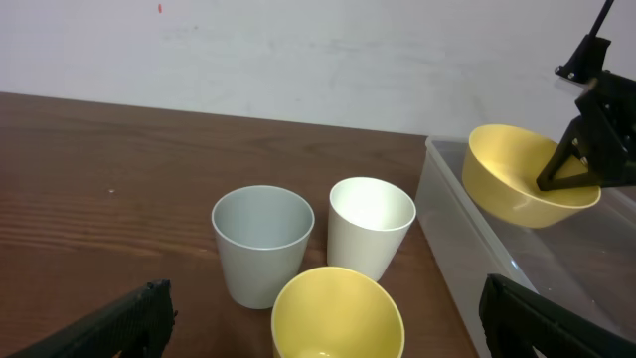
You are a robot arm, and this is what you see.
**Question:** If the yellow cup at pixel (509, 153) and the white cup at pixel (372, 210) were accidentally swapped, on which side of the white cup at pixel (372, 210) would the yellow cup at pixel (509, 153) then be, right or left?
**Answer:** left

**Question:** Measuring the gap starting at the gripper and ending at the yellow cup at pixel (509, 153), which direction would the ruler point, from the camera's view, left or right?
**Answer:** right

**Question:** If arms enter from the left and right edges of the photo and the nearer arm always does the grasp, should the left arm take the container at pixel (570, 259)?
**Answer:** no

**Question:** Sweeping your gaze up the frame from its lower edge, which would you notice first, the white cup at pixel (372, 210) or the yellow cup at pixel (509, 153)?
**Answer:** the white cup

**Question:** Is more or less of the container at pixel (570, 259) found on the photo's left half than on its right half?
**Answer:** less

